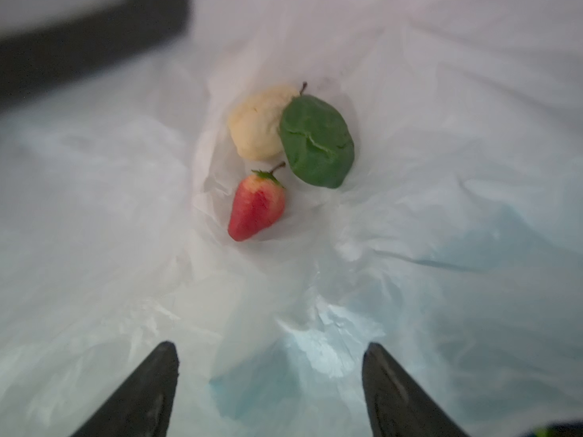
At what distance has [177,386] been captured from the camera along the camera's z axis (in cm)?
21.9

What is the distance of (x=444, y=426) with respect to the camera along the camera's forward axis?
6.7 cm

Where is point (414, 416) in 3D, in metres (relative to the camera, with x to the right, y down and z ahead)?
(0.029, 0.045, 0.069)

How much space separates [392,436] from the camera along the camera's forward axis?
0.085m

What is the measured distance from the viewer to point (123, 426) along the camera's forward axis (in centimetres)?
6.3

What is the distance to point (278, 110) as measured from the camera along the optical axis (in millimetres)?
265

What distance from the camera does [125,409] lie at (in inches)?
2.54

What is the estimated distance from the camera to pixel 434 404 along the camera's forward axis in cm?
7.3

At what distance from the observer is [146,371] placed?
0.076m

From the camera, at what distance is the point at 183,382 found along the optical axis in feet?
0.730
